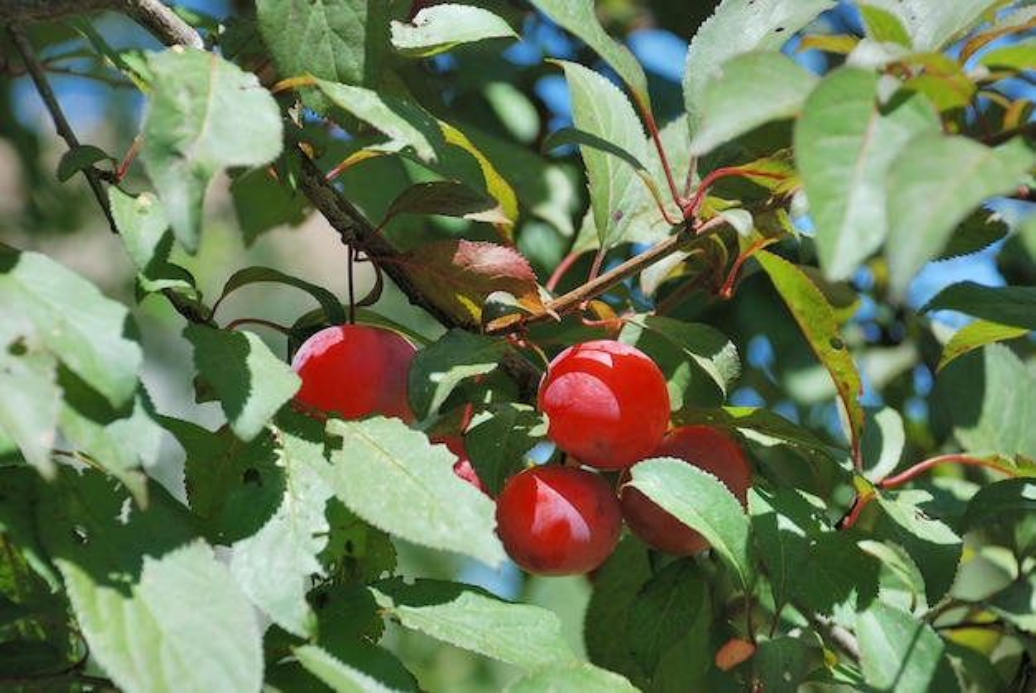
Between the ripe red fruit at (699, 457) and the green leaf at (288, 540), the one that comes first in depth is the green leaf.
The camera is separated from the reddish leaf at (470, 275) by 17 in.
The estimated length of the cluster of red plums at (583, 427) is 4 in.
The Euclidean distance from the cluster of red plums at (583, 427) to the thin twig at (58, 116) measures 6 in.
